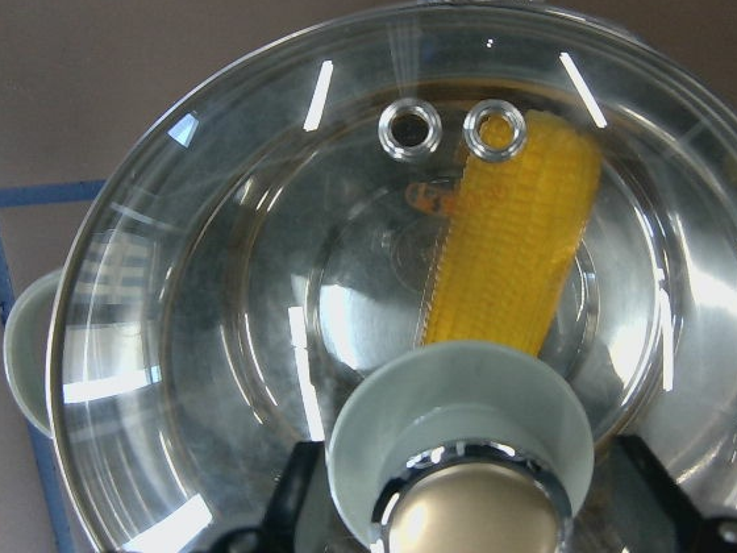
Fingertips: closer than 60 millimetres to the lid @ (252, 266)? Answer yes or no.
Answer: no
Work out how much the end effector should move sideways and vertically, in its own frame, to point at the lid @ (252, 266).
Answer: 77 millimetres to the left / 40 millimetres up
